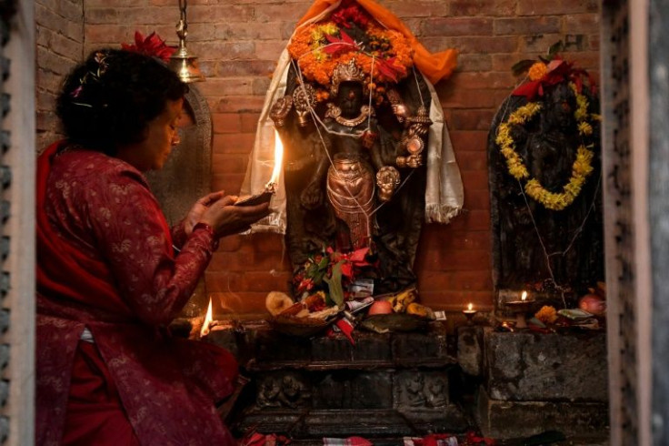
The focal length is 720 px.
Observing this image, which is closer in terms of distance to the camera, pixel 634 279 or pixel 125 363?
pixel 634 279

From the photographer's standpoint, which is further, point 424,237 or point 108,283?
point 424,237

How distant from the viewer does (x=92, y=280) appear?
7.53 feet

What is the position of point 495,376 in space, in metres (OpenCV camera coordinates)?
(0.86, 0.82, 3.84)

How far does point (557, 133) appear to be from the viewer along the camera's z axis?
431 centimetres

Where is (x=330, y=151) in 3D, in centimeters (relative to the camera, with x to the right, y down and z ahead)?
(-3, -44, 442)

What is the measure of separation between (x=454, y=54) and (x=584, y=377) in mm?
2075

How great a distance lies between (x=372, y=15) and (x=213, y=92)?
1.15 meters

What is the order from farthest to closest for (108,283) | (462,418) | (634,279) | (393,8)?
(393,8) → (462,418) → (108,283) → (634,279)

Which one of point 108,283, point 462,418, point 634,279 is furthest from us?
point 462,418

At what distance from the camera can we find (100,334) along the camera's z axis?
7.70 feet

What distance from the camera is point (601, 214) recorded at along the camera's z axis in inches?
171

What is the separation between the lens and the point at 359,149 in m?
4.37

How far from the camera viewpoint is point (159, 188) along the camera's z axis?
465cm

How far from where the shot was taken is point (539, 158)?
4273 millimetres

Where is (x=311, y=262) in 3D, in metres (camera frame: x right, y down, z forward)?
(-0.14, 0.24, 4.43)

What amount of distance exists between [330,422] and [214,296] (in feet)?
4.47

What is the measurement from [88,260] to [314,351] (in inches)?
72.9

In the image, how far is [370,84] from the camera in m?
4.25

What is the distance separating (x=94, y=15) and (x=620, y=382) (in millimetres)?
4129

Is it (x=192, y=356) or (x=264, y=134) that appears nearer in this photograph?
(x=192, y=356)

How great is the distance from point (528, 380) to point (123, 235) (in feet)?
7.97

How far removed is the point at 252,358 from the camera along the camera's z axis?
13.4 ft
